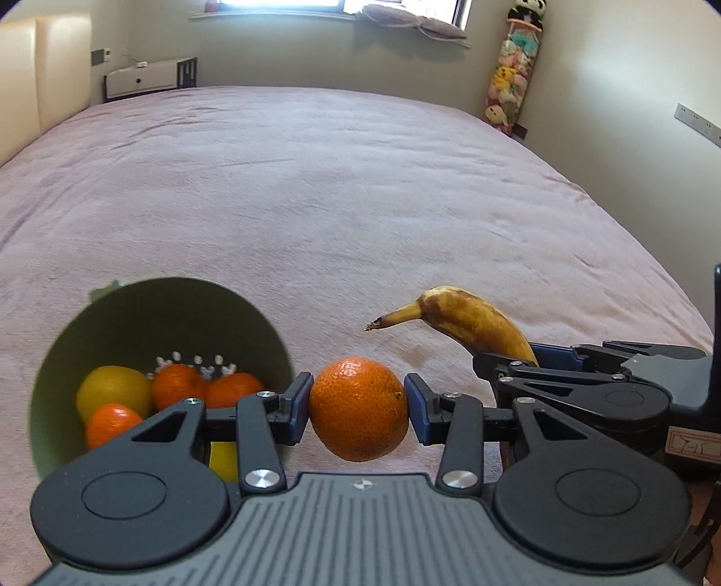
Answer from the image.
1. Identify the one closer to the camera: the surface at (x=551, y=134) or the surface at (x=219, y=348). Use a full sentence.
Comparing how far the surface at (x=551, y=134) and the surface at (x=219, y=348) are from the camera, the nearer is the surface at (x=219, y=348).
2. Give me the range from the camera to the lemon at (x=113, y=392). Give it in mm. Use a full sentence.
The photo places the lemon at (x=113, y=392) at a depth of 182 millimeters.
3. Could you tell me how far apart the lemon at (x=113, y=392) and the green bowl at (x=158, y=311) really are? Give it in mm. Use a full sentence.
As the crow flies, the lemon at (x=113, y=392) to the green bowl at (x=158, y=311) is 78 millimeters.
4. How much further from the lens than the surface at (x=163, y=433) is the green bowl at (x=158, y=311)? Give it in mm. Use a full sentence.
Subtracting the depth of the surface at (x=163, y=433) from that of the green bowl at (x=158, y=311) gives 157 millimeters.
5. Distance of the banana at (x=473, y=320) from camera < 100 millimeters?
nope
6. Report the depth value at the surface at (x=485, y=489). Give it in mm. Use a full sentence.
The photo places the surface at (x=485, y=489) at a depth of 60 millimeters.
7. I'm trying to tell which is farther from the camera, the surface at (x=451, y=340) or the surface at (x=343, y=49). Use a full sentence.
Seen from the camera, of the surface at (x=451, y=340) and the surface at (x=343, y=49) the further one is the surface at (x=343, y=49).
